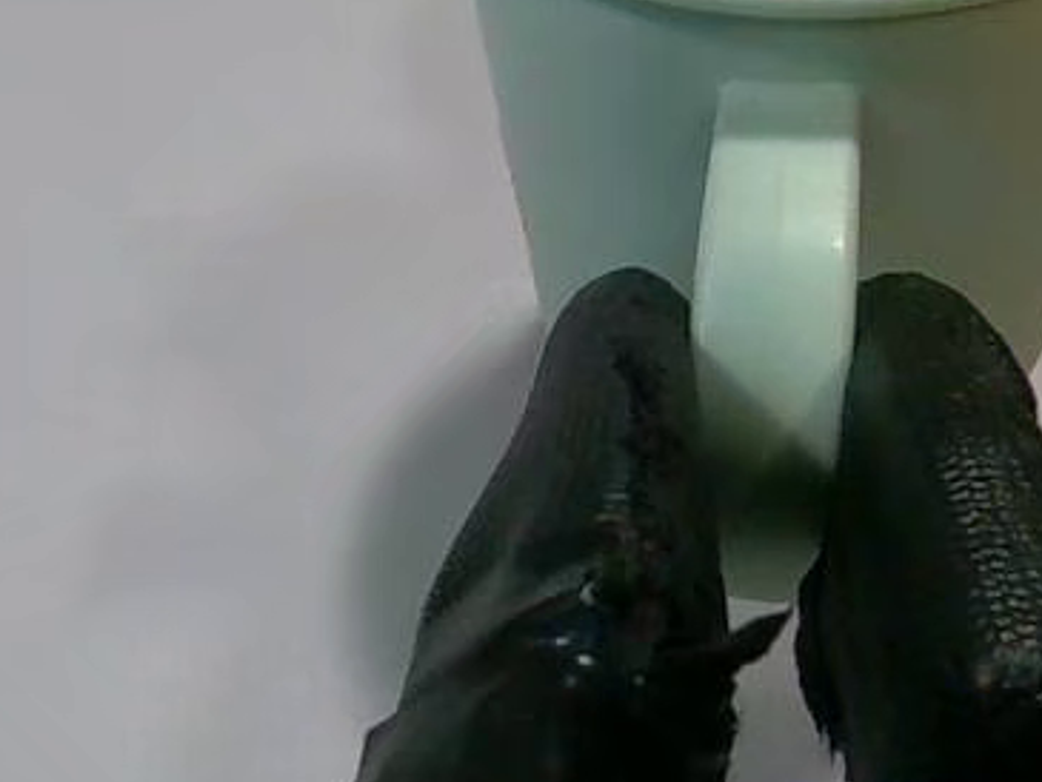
The handle — real length? Tell me briefly. At full length, the handle measures close to 4 cm.
Quick check: width of the handle? Tell me briefly. The handle measures 1 cm across.
How far back from the lens is the handle? Answer in a sentence. By my estimate, the handle is 9 cm from the camera.
